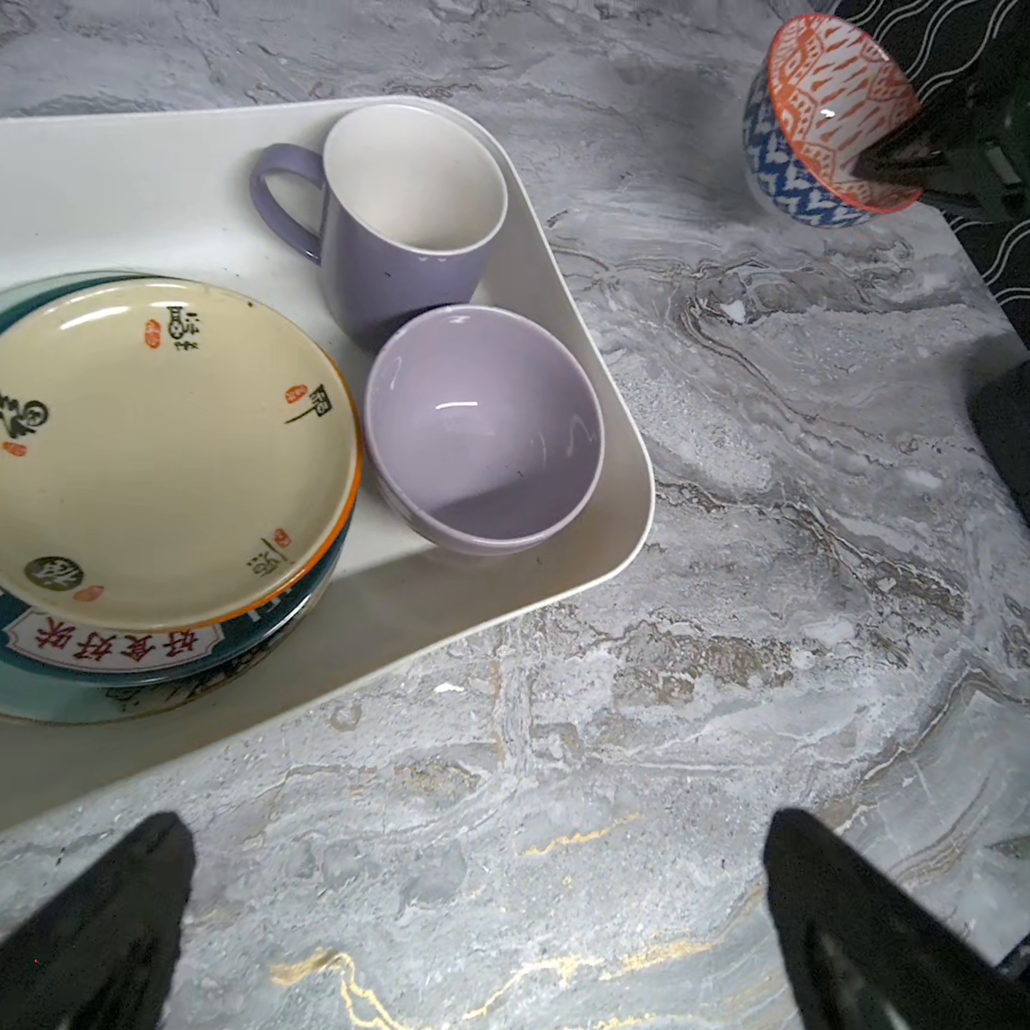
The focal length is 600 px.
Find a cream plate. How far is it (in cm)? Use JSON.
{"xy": [153, 442], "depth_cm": 26.9}
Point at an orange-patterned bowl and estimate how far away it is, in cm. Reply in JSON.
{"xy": [829, 95], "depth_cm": 38.7}
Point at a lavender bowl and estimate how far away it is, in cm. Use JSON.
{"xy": [482, 405], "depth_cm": 32.0}
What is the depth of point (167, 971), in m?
0.087
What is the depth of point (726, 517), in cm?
38.2
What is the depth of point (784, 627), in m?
0.367
